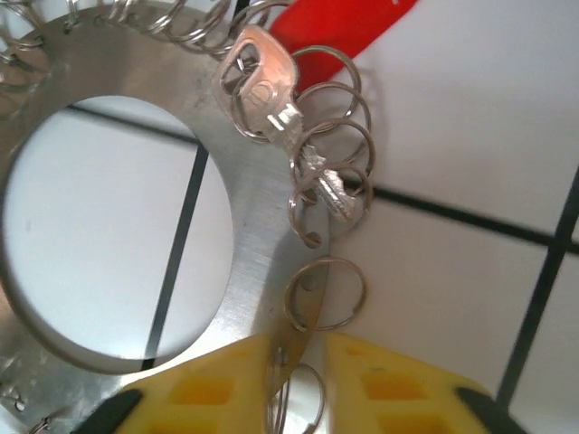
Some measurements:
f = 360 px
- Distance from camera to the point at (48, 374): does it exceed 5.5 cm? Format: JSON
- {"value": true}
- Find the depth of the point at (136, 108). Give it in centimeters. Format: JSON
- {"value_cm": 11.1}
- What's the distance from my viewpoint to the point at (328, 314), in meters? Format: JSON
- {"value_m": 0.101}
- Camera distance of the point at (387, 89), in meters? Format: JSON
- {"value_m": 0.096}
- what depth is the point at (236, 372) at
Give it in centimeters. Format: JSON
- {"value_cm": 7.0}
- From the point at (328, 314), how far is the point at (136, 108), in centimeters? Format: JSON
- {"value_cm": 8.6}
